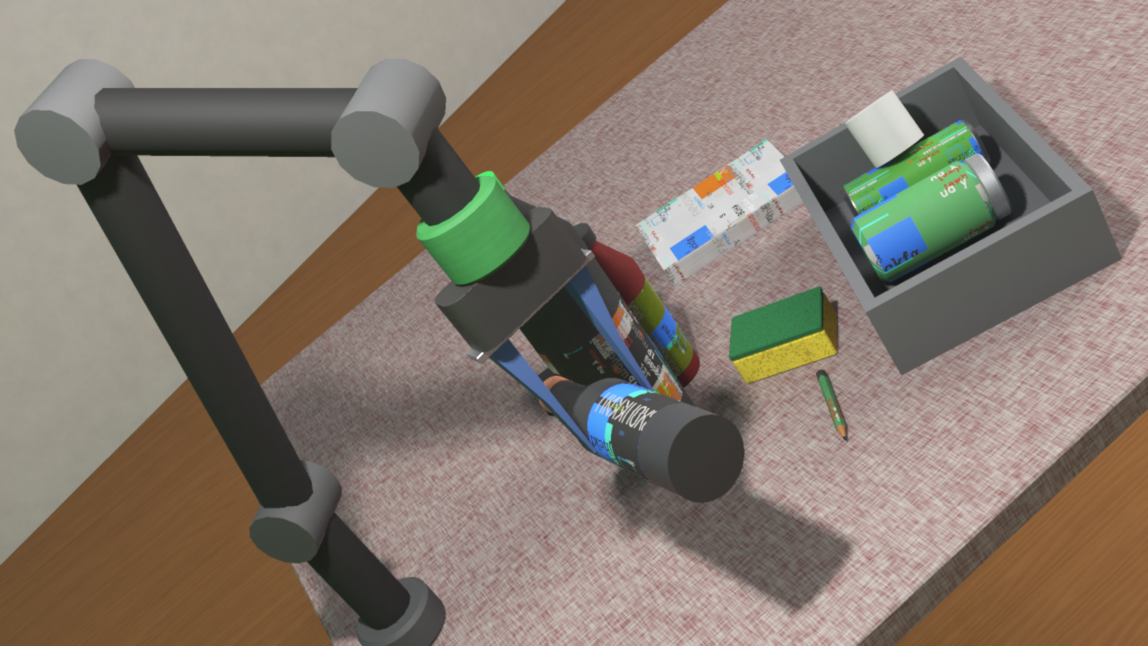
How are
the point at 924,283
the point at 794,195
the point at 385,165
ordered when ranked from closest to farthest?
the point at 385,165
the point at 924,283
the point at 794,195

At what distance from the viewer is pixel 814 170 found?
1.36 meters

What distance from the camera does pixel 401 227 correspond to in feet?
12.86

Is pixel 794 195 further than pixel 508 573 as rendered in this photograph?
Yes

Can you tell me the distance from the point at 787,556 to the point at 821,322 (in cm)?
23.5

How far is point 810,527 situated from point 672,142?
731mm

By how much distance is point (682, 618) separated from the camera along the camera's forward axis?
3.512ft

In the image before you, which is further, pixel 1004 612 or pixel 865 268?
pixel 1004 612

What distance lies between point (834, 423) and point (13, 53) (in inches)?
119.73

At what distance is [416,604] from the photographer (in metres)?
1.21

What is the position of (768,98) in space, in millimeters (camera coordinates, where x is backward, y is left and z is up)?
(-1640, -234, 271)

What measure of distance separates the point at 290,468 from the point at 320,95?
1.170 ft

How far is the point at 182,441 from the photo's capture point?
3.63m

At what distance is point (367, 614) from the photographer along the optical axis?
3.921 ft

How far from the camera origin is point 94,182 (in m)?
0.92

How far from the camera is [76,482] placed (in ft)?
12.37

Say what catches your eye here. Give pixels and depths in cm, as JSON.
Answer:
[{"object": "book", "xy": [719, 212], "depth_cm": 145.5}, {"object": "jar", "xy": [931, 217], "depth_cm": 119.1}]

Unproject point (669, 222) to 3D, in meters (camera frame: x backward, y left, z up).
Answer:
(-1.495, -0.105, 0.110)
